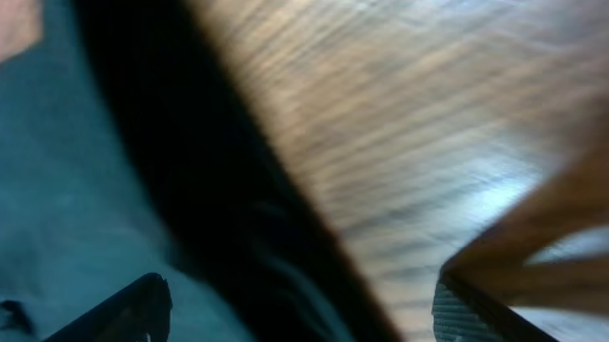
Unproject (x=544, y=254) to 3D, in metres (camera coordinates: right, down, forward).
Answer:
(0.047, 0.016, 0.079)

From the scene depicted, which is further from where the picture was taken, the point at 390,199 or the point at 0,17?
the point at 0,17

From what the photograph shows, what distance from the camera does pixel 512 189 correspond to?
2.92 inches

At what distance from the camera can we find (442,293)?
92mm

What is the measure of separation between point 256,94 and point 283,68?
0.011 m

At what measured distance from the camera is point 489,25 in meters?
0.060

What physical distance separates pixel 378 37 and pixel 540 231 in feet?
0.156

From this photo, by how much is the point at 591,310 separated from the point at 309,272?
6.4 cm

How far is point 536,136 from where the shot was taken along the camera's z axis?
66 millimetres

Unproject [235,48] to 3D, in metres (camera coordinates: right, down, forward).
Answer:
(-0.015, -0.027, 0.088)

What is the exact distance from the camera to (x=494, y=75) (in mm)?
64

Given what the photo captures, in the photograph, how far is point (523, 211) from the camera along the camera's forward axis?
76 millimetres

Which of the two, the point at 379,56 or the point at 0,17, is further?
the point at 0,17

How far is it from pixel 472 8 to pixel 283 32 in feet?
0.117

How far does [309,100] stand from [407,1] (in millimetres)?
29

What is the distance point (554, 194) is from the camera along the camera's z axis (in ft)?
0.232

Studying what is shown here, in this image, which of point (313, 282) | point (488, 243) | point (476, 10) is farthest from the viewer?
point (313, 282)

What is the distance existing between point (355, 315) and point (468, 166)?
0.197 ft

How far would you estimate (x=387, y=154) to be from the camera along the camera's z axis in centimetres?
8.4

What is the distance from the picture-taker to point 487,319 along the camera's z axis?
0.235 ft

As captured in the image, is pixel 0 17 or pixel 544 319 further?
pixel 0 17

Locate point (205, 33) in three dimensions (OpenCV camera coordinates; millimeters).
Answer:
(-23, -31, 89)

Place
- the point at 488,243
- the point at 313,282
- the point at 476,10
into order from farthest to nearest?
the point at 313,282, the point at 488,243, the point at 476,10
